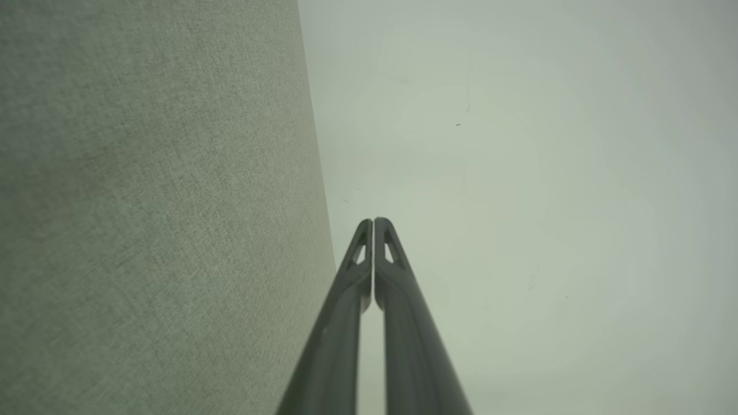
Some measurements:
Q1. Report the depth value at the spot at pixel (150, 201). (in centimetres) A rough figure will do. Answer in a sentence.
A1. From the lens, the spot at pixel (150, 201) is about 15 centimetres away.

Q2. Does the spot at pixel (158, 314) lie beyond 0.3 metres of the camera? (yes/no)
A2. No

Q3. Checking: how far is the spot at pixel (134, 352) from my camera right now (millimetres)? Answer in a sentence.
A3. The spot at pixel (134, 352) appears at a camera distance of 139 millimetres.

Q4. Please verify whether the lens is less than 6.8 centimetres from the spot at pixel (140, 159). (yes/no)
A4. No

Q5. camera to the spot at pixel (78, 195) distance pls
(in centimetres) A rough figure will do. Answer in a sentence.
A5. Looking through the camera, the spot at pixel (78, 195) is about 11 centimetres away.

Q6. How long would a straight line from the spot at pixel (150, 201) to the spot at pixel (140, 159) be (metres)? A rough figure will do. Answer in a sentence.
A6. The distance from the spot at pixel (150, 201) to the spot at pixel (140, 159) is 0.02 metres.

